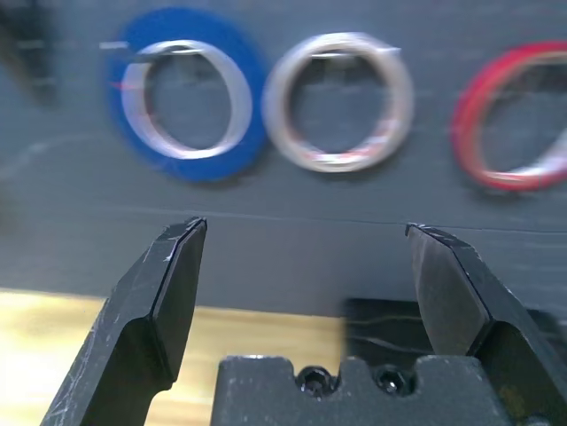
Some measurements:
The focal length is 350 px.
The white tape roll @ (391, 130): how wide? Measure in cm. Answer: 10.3
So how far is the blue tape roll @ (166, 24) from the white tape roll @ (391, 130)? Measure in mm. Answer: 161
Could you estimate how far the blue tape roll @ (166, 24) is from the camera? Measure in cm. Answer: 21.9
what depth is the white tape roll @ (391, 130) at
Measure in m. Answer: 0.239
